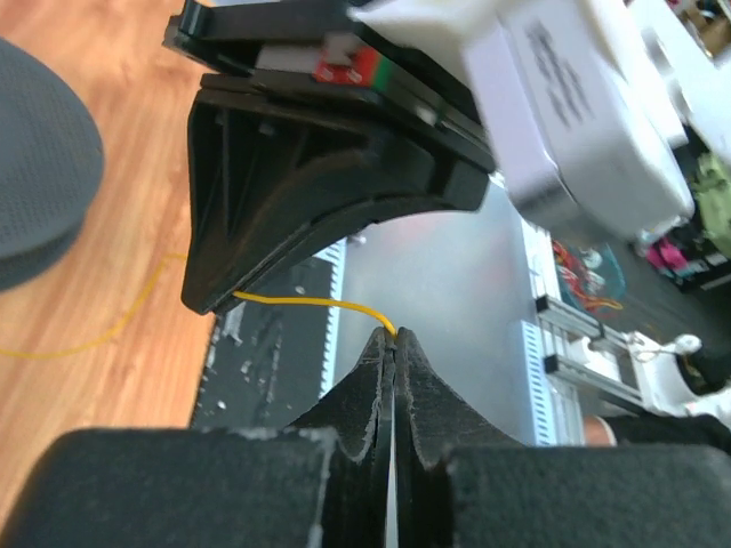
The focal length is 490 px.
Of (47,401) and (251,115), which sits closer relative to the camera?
(251,115)

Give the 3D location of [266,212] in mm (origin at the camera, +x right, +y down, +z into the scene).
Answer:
(-31, -19, 157)

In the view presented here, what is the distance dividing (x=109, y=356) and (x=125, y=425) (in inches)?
2.22

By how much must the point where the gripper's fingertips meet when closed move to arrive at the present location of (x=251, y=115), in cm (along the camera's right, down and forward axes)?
(-4.5, -6.9, 1.2)

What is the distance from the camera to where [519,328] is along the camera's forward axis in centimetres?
77.2

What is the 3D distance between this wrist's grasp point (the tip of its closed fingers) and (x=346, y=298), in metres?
0.431

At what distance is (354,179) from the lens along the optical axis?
5.18 inches

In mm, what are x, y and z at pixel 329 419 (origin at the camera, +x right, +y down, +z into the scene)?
(-6, 24, 81)

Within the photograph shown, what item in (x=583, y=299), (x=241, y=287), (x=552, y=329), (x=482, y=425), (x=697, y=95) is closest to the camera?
(x=482, y=425)

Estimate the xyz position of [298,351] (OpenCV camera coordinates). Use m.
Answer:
(-0.067, 0.078, 0.507)

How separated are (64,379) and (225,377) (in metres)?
0.124

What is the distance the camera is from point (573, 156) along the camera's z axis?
8.0 cm

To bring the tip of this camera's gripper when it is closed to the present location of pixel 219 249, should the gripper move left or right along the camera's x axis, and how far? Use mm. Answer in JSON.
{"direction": "left", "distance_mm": 61}

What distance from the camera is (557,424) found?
725 mm

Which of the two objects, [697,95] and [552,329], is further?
[552,329]

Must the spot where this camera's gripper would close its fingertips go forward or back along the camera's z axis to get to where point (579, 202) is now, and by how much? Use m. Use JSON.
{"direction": "back", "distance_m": 0.065}

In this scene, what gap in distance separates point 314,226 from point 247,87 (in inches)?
1.87

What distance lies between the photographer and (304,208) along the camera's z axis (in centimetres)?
15.4

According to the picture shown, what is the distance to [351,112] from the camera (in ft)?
0.400

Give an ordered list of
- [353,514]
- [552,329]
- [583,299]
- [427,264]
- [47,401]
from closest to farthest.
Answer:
[353,514] → [47,401] → [427,264] → [552,329] → [583,299]

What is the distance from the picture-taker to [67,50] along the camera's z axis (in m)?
0.506

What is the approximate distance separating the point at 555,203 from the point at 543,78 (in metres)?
0.023

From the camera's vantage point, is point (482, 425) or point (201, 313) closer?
point (482, 425)

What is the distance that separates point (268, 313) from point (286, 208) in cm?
36.7

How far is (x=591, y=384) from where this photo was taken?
2.599 feet

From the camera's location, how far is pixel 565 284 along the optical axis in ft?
3.383

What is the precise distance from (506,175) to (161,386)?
1.320ft
